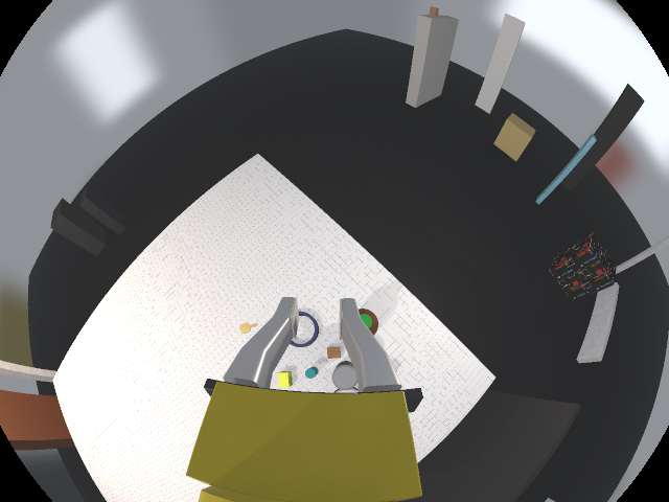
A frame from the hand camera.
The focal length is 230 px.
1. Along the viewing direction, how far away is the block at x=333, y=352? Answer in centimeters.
53.7 cm from the camera.
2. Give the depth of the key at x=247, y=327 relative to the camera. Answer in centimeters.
Roughly 58.6 cm.
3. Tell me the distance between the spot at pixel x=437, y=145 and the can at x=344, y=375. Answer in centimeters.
~216.0 cm
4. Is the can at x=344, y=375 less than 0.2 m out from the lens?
no
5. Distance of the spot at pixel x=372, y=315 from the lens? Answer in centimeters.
I'd estimate 46.0 cm.
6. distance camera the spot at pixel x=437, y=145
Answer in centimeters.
It's about 191.2 cm away.
